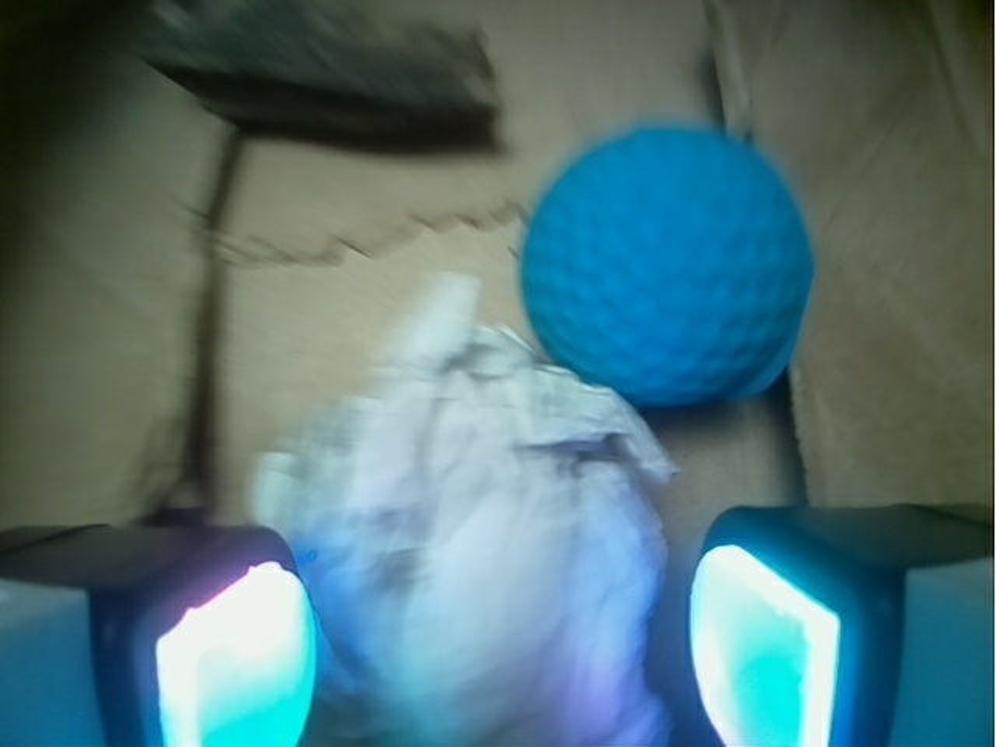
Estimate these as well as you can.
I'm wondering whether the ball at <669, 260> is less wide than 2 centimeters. No.
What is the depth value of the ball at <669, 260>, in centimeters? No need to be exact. Somewhere near 6 centimeters.
